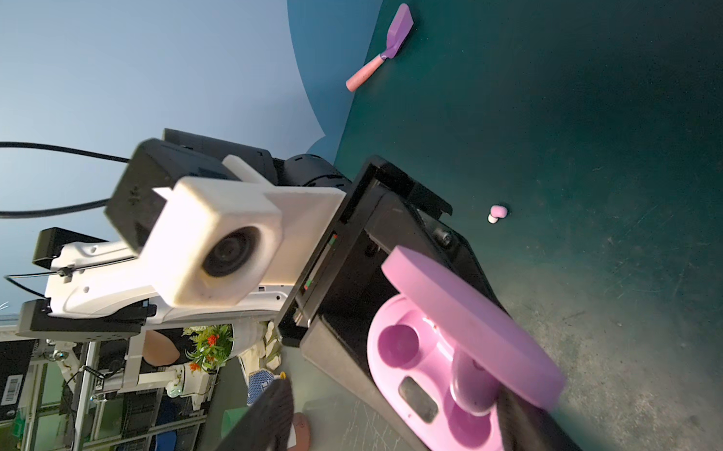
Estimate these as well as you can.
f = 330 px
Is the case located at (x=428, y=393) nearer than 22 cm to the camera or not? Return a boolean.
true
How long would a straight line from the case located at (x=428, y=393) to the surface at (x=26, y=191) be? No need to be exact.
76 cm
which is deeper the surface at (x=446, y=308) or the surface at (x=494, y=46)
the surface at (x=494, y=46)
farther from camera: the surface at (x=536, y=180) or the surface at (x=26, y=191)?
the surface at (x=26, y=191)
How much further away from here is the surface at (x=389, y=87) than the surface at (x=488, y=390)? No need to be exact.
55 cm
